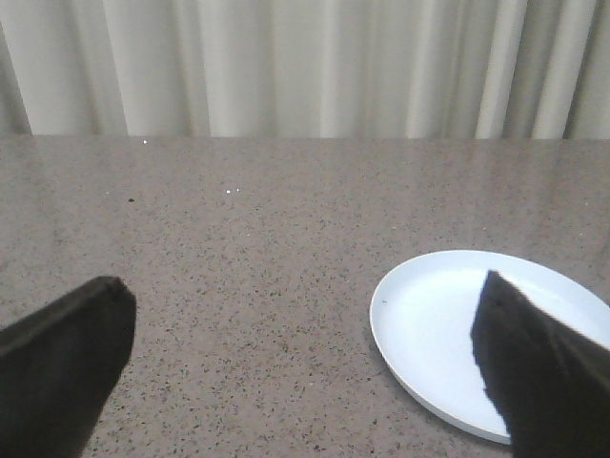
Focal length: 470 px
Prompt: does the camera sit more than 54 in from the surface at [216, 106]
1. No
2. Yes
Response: 1.

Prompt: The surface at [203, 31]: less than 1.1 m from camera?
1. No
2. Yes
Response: 2.

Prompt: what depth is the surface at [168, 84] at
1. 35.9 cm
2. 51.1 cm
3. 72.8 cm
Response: 3.

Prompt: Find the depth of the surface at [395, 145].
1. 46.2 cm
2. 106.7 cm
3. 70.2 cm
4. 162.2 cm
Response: 3.

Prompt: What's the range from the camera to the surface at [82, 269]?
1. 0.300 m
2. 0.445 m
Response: 2.

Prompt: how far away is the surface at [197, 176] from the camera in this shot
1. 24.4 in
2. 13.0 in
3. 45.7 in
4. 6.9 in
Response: 1.

